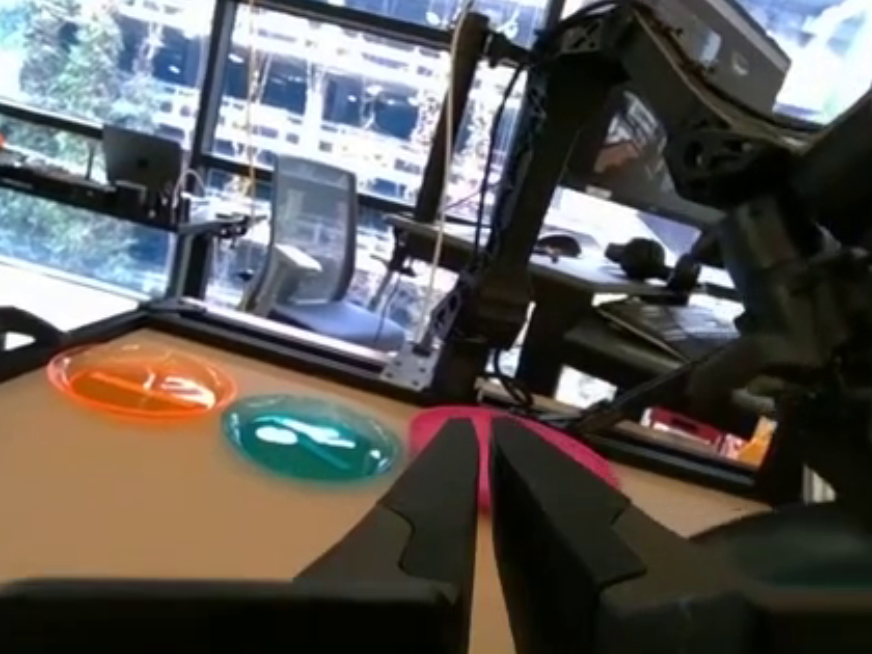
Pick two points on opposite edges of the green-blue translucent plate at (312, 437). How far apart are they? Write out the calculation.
Real span ≈ 15.6 cm
Edges: (224, 421), (399, 456)
Span in pixels = √((399 − 224)² + (456 − 421)²) = 178 px
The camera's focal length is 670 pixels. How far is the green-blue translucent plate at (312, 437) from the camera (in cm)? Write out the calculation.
Distance from the camera = focal length × real span ÷ span in pixels = 670 × 15.6 ÷ 178 = 58.7 cm
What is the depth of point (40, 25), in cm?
312.0
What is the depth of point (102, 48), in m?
3.138
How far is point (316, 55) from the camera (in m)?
3.119
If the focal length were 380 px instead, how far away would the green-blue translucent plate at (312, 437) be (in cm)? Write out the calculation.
Distance from the camera = focal length × real span ÷ span in pixels = 380 × 15.6 ÷ 178 = 33.3 cm
